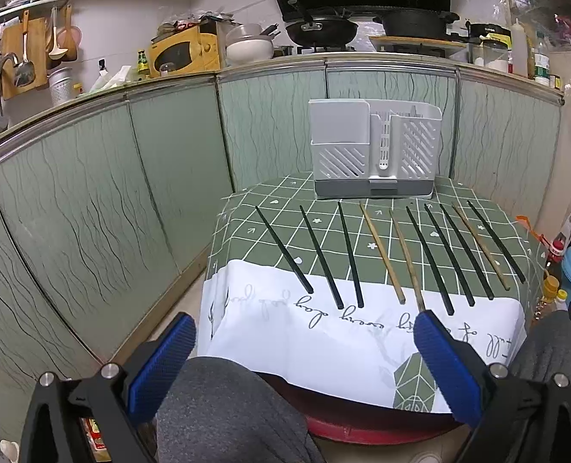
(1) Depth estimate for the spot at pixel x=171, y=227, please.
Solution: 86.4 centimeters
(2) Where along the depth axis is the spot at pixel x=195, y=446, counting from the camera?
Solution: 13.8 centimeters
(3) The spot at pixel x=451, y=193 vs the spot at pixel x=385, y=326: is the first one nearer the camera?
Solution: no
